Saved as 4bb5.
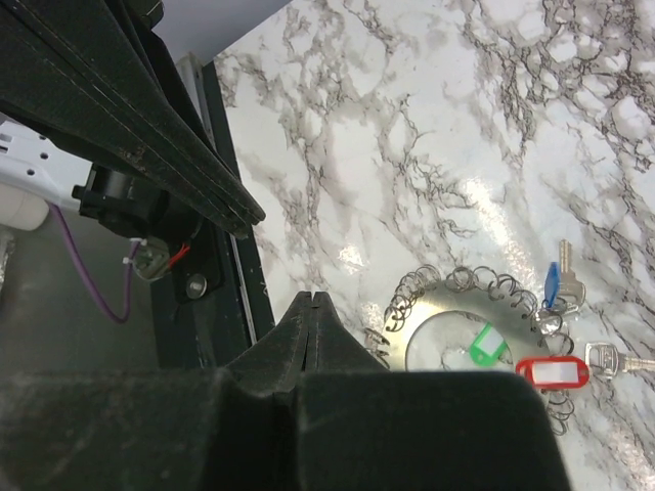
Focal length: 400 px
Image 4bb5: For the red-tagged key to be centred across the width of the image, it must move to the left.
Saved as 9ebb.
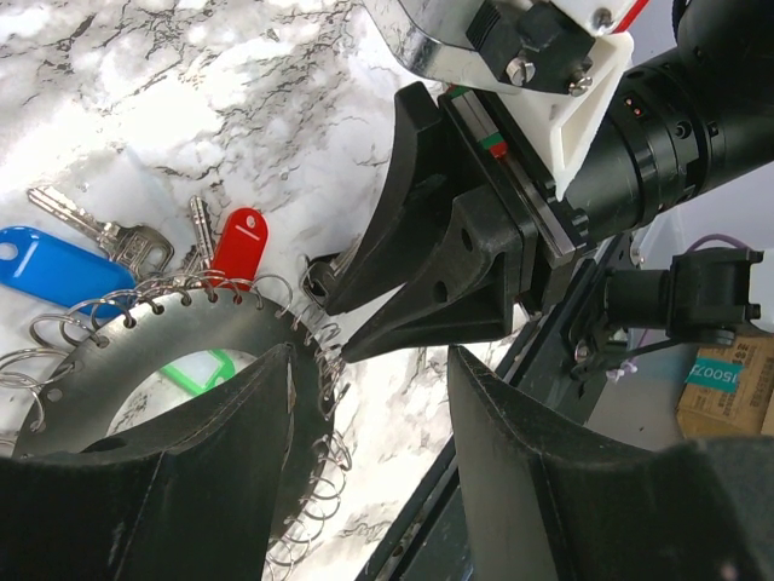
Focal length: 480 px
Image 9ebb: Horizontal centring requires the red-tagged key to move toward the right.
